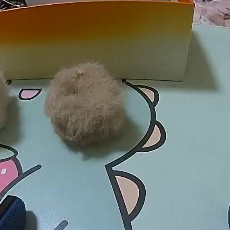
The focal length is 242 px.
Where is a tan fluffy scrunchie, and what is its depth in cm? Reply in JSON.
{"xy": [86, 108], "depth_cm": 12.9}
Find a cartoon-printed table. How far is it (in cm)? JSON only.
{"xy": [225, 122], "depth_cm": 16.1}
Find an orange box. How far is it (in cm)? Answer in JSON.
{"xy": [65, 44], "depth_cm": 16.9}
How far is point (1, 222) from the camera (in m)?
0.086
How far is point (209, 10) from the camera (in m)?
0.550
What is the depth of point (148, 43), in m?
0.167
